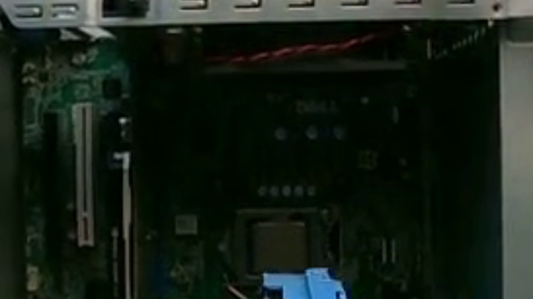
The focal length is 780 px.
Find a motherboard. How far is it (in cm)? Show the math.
Location: (184, 176)
Edges: (26, 243), (425, 238)
Size in pixels = sqrt((425 - 26)^2 + (243 - 238)^2) = 399 px
Physical size: about 24.4 cm
Distance = focal length * physical size / size in pixels = 780 * 24.4 / 399 = 47.7 cm
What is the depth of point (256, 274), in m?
0.466
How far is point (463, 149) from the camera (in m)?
0.401
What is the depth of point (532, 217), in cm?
33.2
